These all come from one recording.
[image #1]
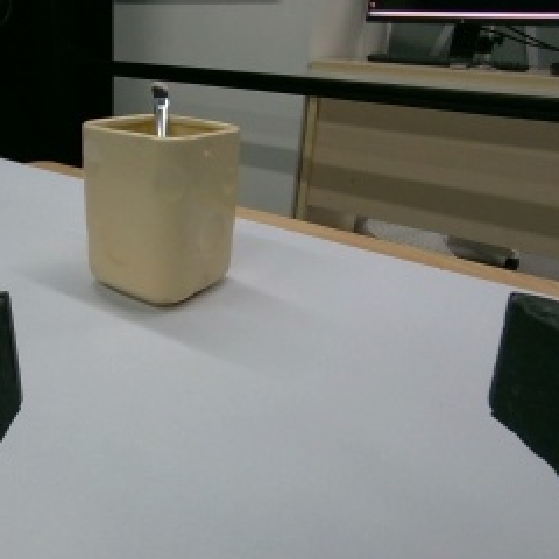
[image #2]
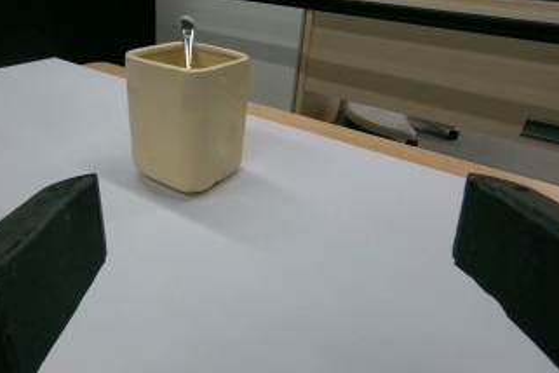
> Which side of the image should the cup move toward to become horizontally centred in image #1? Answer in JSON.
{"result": "right"}
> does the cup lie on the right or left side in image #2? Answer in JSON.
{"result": "left"}
